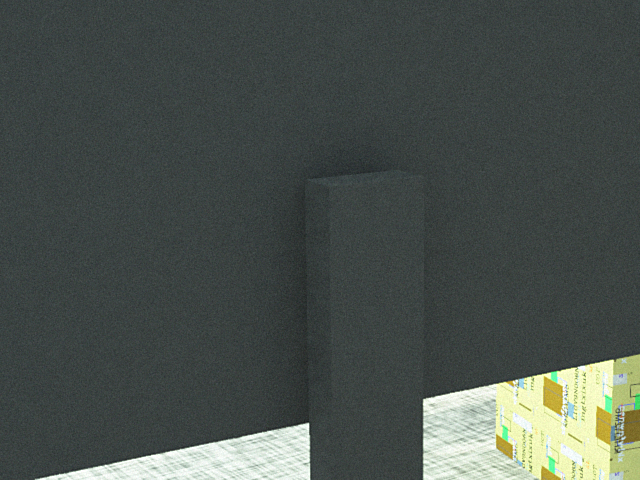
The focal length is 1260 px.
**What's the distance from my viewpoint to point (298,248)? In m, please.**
I'd estimate 0.637 meters.

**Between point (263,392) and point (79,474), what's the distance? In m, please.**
approx 0.387 meters

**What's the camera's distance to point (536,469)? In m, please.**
Close to 0.959 meters.

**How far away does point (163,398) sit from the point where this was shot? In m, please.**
Somewhere near 0.615 meters.

